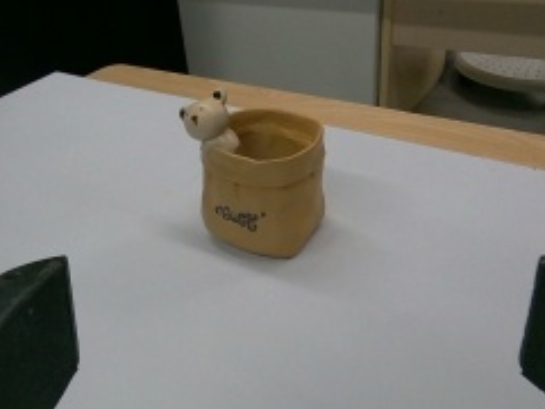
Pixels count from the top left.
i need the depth for the small tan pot seen at (262,198)
A rough figure will do.
Answer:
30 centimeters
would the small tan pot seen at (262,198) be more than 20 centimeters across
Answer:
no
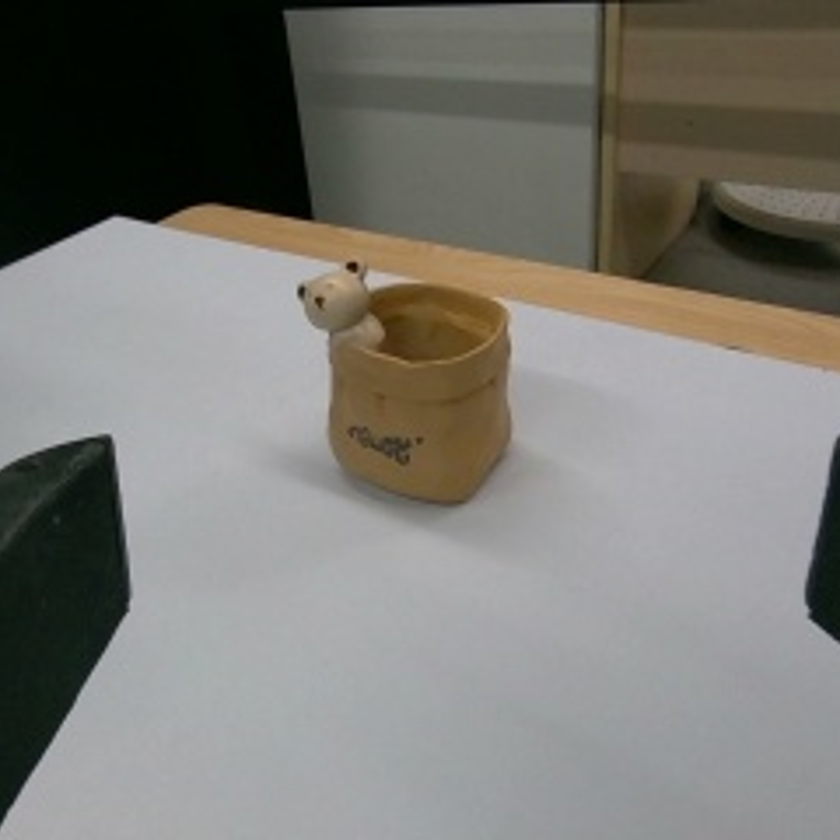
i need the depth for the small tan pot seen at (421,414)
A rough figure will do.
Answer:
31 centimeters
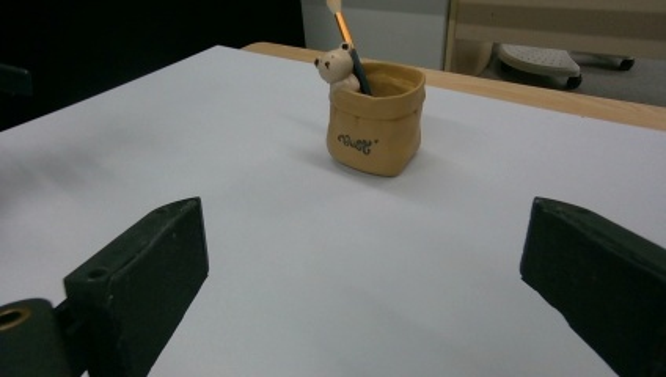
i need the depth for the small cream bear seen at (333,65)
A rough figure will do.
Answer:
26 centimeters
